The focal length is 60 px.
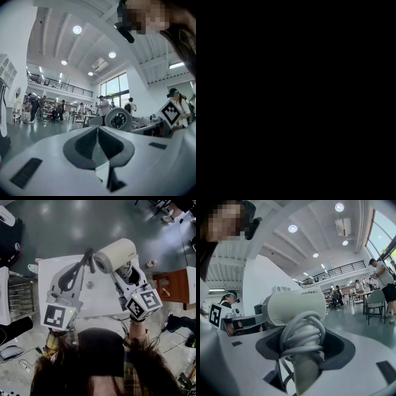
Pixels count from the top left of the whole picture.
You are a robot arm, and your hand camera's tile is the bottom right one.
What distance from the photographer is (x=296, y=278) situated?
329.02 inches

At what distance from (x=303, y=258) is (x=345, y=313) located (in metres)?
7.088

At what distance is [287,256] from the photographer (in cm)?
531.2

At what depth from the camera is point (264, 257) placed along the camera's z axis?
9.160ft

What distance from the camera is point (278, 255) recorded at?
4.999m

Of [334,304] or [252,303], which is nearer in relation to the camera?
[252,303]

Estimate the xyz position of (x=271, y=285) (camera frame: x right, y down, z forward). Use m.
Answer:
(-1.296, -0.627, 2.726)

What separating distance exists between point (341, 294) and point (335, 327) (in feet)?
10.025

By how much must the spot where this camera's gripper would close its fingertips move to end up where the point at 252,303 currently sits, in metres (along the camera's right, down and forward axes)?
(-1.583, 0.139, 1.631)

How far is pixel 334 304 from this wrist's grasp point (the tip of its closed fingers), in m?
4.677

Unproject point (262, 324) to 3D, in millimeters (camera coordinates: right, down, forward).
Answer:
(-963, 716, 1378)

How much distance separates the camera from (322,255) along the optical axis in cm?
524.5

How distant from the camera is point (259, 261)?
2451mm

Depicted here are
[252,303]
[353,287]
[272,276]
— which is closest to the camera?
[252,303]

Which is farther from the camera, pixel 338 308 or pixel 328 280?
pixel 328 280

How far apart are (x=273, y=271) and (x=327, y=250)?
20.000 ft

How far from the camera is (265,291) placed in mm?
2395

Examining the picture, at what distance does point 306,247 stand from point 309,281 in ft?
12.918

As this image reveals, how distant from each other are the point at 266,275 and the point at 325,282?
5.197 metres

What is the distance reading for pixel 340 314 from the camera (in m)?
2.213

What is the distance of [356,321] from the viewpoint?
1.126m

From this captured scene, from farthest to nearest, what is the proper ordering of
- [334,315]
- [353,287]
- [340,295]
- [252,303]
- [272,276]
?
[353,287] > [340,295] > [272,276] > [334,315] > [252,303]

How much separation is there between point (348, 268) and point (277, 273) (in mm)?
6191

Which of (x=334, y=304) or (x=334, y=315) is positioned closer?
(x=334, y=315)

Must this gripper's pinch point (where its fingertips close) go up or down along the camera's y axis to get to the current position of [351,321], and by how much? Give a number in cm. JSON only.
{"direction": "down", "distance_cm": 71.3}

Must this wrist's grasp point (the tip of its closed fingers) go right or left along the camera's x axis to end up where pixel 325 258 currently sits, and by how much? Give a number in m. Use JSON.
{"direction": "right", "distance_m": 2.900}

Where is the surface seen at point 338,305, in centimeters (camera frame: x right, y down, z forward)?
(314.4, 61.8, 381.2)
